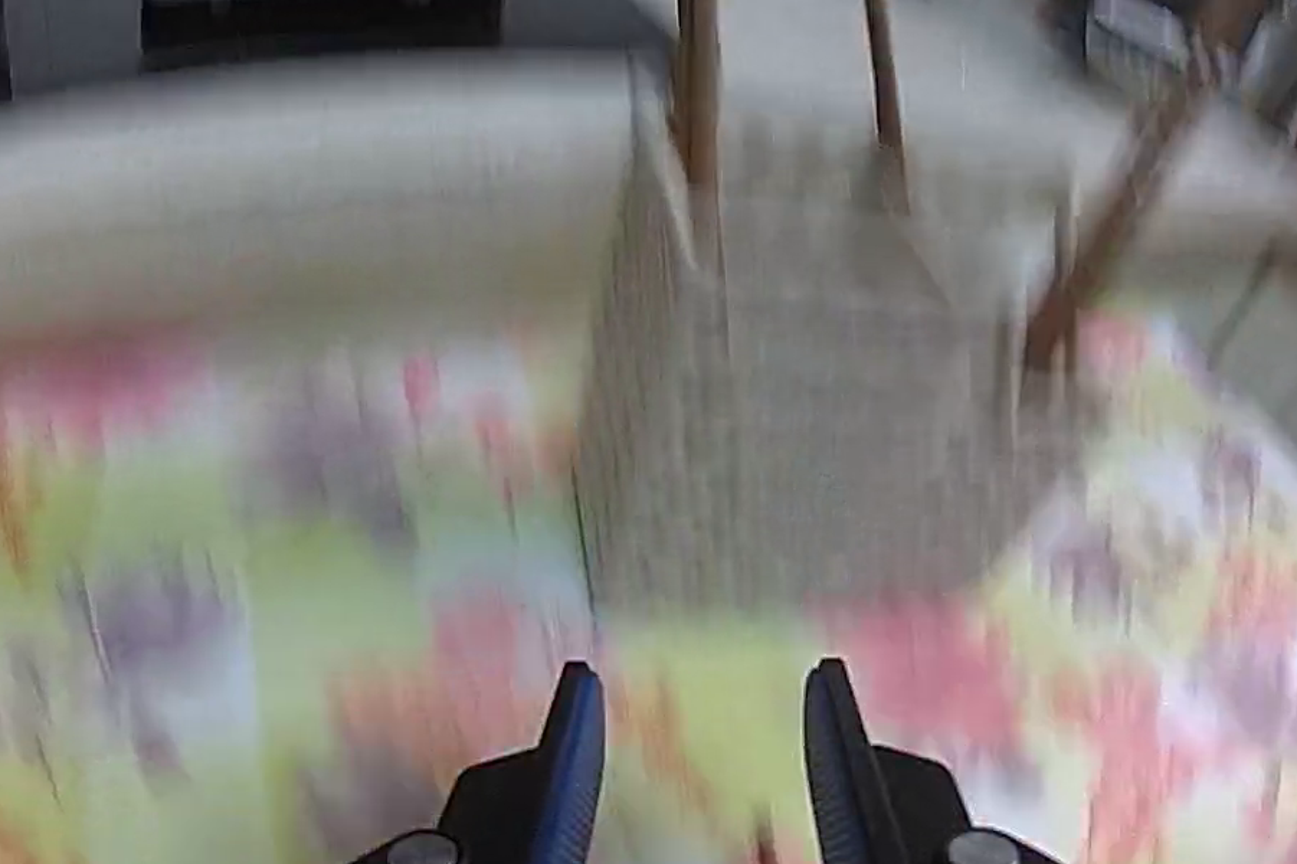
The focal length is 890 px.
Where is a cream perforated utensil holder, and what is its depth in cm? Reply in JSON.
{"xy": [811, 405], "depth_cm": 21.7}
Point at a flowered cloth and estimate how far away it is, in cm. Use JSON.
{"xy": [82, 632], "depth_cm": 22.6}
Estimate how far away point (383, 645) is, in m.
0.257
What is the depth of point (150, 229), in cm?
23.8
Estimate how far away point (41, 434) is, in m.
0.269
